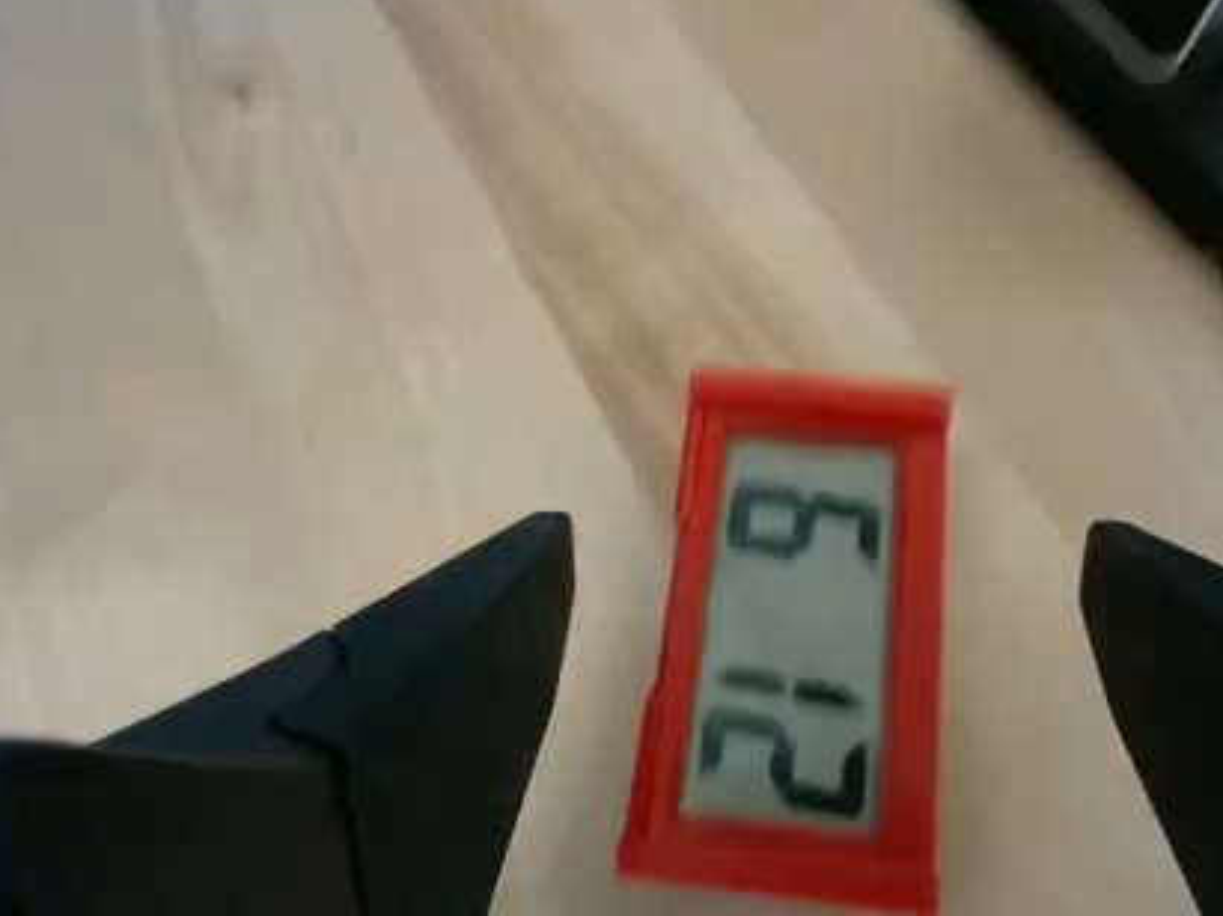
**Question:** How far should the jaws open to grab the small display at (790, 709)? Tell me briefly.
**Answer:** In reality, the small display at (790, 709) is 2.3 centimeters wide.

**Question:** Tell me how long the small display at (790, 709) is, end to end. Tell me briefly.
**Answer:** Tip to tip, the small display at (790, 709) measures about 4.7 centimeters.

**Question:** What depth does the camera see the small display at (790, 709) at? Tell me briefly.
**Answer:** The small display at (790, 709) sits 11.6 centimeters from the camera.

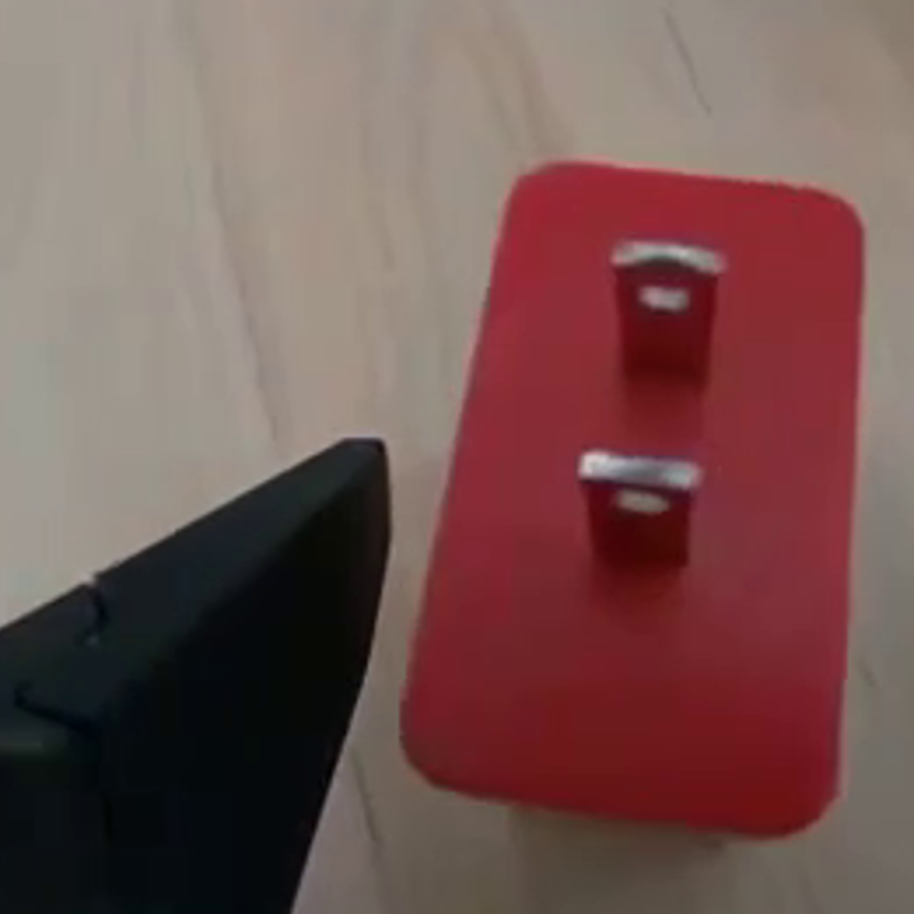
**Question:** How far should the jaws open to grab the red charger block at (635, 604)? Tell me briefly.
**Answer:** In reality, the red charger block at (635, 604) is 2.7 centimeters wide.

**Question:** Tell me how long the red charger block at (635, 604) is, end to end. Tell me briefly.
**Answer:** Tip to tip, the red charger block at (635, 604) measures about 4.4 centimeters.

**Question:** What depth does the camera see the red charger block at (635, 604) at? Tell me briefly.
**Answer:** The red charger block at (635, 604) sits 7.4 centimeters from the camera.

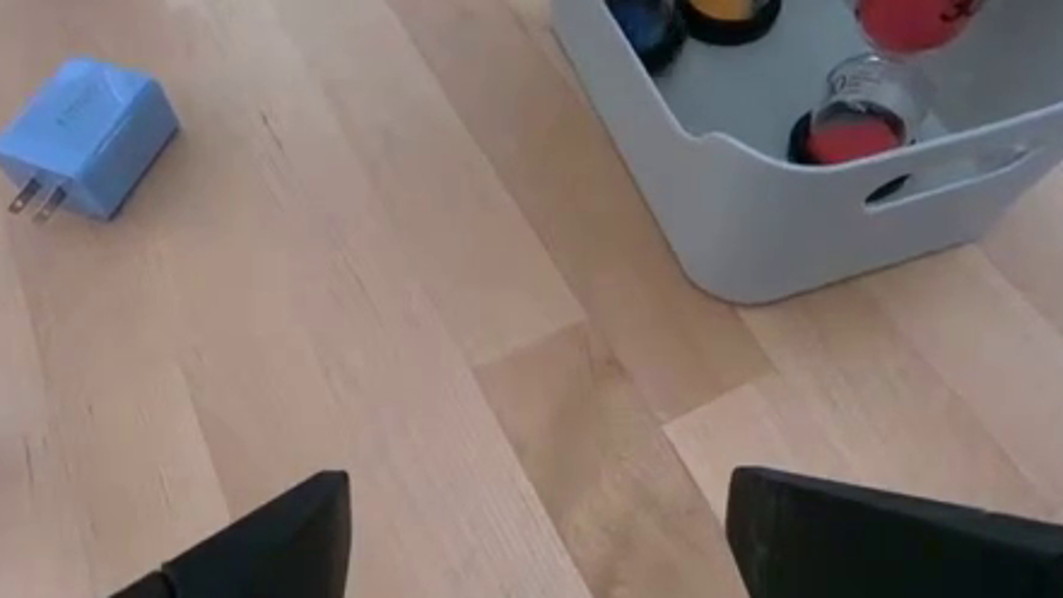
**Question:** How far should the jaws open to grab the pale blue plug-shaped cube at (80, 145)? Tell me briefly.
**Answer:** In reality, the pale blue plug-shaped cube at (80, 145) is 6.0 centimeters wide.

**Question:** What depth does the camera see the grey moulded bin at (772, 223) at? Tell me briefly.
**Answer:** The grey moulded bin at (772, 223) sits 23.4 centimeters from the camera.

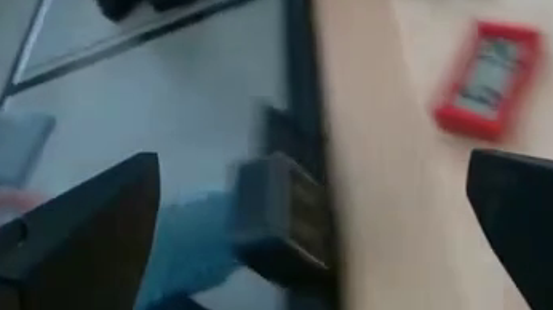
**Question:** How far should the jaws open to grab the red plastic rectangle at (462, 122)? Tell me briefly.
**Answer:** In reality, the red plastic rectangle at (462, 122) is 3.3 centimeters wide.

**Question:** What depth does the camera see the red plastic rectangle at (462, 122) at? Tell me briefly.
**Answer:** The red plastic rectangle at (462, 122) sits 25.1 centimeters from the camera.

